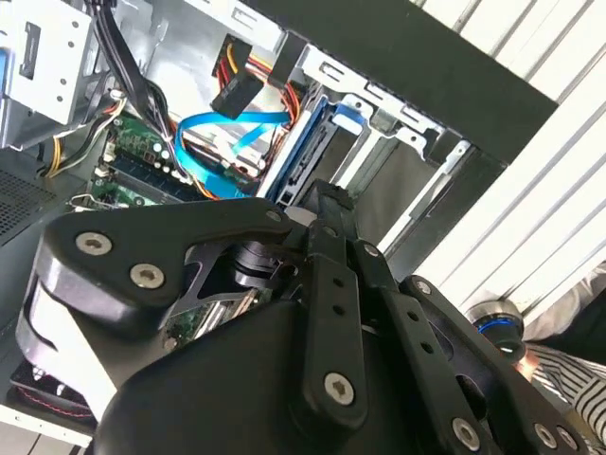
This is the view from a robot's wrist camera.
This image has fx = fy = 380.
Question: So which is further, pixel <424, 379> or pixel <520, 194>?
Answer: Pixel <520, 194>.

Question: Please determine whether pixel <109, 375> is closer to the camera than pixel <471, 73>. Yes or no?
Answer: Yes.

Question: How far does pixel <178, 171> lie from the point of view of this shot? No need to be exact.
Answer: 0.33 meters.

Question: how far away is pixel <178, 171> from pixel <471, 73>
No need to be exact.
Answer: 0.24 meters.

